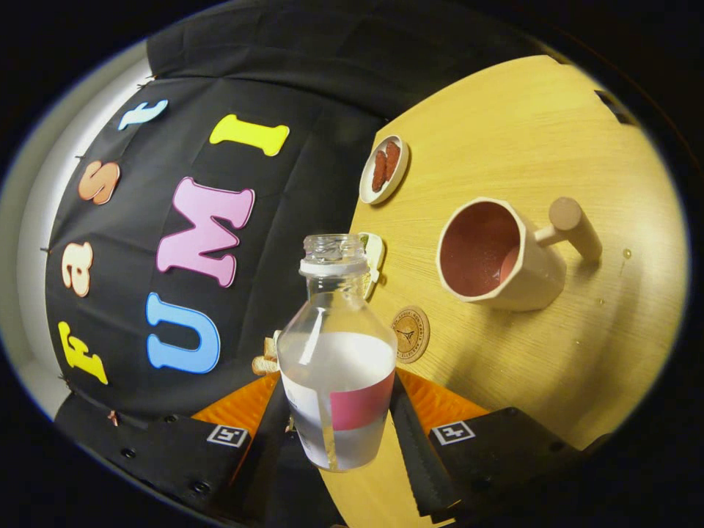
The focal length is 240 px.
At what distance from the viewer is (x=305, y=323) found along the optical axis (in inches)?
4.10

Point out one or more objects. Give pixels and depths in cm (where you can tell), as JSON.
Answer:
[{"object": "wooden table", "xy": [548, 139]}, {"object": "small white dish", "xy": [384, 169], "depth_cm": 61.1}, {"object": "beige cup", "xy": [501, 255], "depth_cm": 23.6}, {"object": "round cork coaster", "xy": [410, 334], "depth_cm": 36.9}, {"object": "clear glass bottle", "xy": [336, 359]}]

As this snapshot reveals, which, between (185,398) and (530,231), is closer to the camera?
(530,231)

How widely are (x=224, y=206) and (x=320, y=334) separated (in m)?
0.705

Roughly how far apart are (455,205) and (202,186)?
27.95 inches

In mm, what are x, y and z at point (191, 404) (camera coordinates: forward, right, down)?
(569, -577, 575)

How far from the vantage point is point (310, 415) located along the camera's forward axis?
0.310ft

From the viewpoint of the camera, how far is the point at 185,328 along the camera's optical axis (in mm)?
594

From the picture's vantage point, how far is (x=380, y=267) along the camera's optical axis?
1.753 feet

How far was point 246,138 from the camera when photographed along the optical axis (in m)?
0.667

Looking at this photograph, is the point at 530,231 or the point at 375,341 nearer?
the point at 375,341

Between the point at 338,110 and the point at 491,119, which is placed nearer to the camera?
the point at 491,119

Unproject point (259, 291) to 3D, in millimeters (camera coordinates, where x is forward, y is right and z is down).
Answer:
(681, -277, 93)

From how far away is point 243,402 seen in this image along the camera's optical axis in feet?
0.301

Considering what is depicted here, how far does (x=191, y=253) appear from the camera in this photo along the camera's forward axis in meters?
0.607

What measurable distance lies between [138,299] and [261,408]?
786 mm

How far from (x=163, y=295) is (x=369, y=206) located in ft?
2.331

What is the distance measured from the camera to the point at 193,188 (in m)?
0.605
